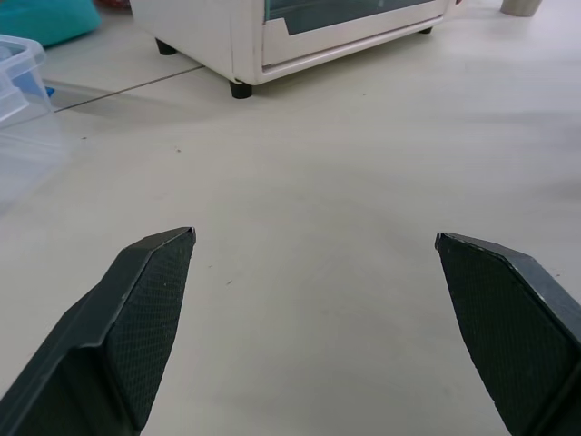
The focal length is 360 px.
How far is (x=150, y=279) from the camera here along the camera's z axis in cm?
7.1

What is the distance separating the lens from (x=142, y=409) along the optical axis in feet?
0.219

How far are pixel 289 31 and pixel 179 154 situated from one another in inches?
5.21

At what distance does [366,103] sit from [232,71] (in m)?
0.115

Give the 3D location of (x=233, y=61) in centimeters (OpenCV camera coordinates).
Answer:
(-4.5, -12.7, 28.6)

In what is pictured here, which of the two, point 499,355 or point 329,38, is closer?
point 499,355

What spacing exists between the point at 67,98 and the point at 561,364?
14.54 inches

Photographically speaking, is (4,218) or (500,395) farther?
(4,218)

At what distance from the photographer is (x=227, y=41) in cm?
27.8

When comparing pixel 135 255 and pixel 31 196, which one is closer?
pixel 135 255

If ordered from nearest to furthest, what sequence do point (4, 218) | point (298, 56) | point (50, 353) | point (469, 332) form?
point (50, 353), point (469, 332), point (4, 218), point (298, 56)

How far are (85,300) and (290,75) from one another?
0.320 m

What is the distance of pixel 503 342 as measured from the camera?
71mm

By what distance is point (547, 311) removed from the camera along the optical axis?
0.061m

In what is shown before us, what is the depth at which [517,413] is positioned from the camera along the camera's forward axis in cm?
6.6

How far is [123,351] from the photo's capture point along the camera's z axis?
0.061 meters

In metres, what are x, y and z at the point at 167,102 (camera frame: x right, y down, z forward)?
(-0.106, -0.101, 0.306)

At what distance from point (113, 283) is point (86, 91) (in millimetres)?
322

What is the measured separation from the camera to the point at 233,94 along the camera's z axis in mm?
307

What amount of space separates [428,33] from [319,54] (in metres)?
0.214

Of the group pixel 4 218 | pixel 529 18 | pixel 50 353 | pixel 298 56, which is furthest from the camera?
pixel 529 18

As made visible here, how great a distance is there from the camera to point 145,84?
33.4cm

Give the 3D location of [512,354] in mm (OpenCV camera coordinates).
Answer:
(43, 26, 68)
